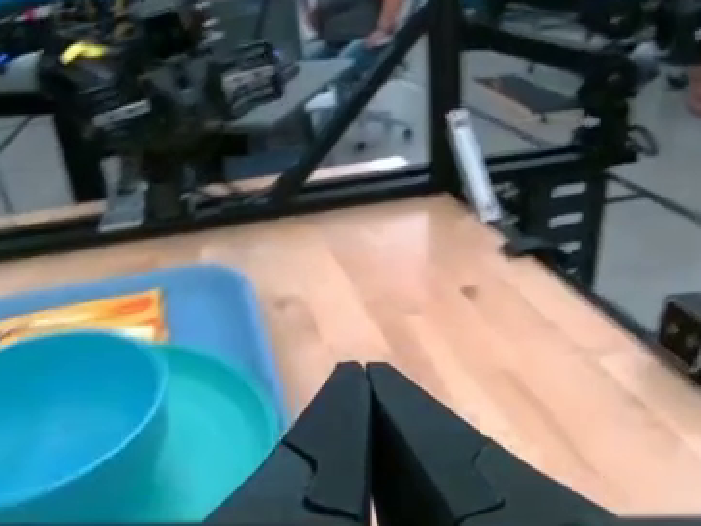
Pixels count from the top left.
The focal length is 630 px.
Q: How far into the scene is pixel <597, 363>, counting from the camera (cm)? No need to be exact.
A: 47 centimetres.
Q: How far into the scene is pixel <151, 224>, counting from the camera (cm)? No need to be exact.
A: 73 centimetres.
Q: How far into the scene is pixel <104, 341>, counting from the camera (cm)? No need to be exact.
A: 38 centimetres.
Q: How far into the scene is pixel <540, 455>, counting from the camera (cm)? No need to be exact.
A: 39 centimetres.
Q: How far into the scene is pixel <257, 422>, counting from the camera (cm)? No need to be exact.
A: 39 centimetres.
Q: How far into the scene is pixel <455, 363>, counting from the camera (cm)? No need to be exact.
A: 48 centimetres.
